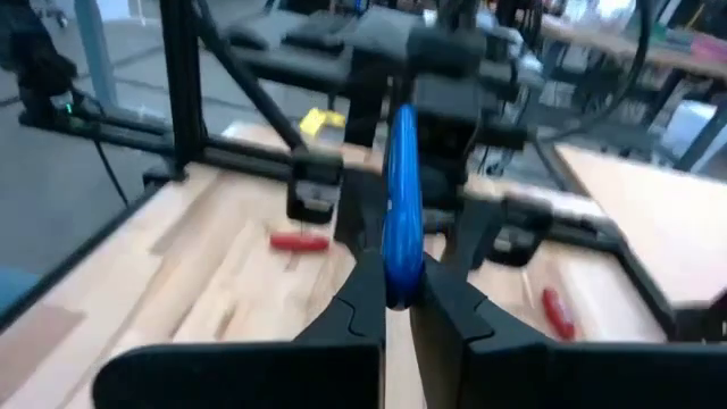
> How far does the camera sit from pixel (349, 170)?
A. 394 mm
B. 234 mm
B
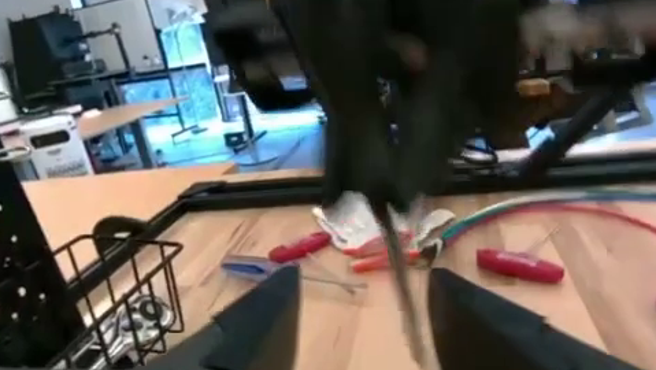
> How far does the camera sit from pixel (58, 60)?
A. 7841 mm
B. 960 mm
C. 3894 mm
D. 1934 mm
C
